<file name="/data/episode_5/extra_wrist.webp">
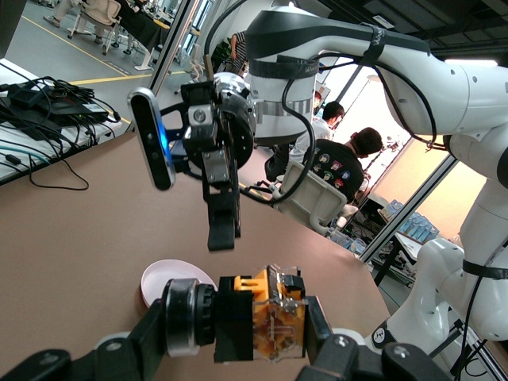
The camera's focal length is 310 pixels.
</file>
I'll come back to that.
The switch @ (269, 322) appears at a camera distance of 140 mm.
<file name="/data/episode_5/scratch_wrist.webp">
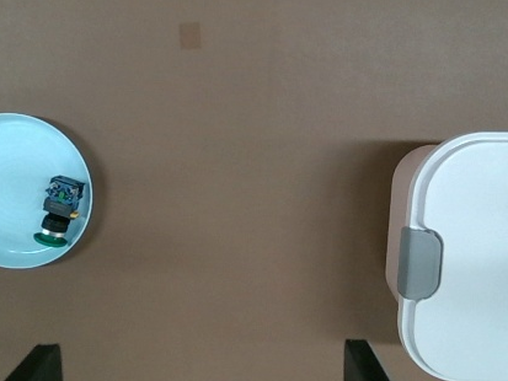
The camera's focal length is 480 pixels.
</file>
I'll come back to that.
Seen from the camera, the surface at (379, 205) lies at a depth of 583 mm.
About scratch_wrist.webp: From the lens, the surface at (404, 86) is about 557 mm away.
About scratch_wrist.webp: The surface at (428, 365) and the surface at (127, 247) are 354 mm apart.
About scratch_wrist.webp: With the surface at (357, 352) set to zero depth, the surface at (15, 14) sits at 383 mm.
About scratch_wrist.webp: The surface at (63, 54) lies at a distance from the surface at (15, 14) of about 70 mm.
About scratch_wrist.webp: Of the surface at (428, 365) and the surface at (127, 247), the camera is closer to the surface at (428, 365).
